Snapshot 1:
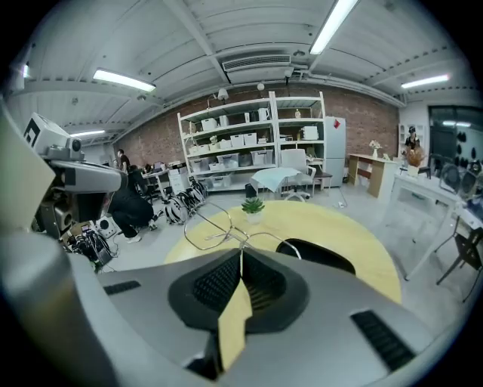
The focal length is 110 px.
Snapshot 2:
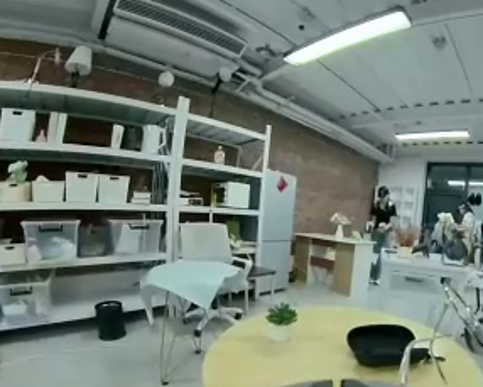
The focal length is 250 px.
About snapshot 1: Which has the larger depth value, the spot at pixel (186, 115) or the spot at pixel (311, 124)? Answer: The spot at pixel (186, 115).
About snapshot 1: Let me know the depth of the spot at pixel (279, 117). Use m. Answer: 2.28 metres.
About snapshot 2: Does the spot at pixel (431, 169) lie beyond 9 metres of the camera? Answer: No.
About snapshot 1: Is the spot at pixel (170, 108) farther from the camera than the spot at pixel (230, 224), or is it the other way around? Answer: The spot at pixel (170, 108).
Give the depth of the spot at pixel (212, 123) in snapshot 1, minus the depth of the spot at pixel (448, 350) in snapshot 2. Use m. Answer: 1.64 metres.
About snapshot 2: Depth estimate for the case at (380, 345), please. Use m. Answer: 0.44 metres.
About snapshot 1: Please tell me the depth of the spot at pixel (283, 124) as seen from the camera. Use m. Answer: 2.06 metres.
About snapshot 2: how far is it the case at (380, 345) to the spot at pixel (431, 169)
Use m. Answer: 5.17 metres.
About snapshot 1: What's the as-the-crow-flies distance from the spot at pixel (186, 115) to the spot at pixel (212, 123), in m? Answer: 1.31 metres.
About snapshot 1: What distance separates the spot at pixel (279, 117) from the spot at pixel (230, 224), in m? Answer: 2.79 metres.
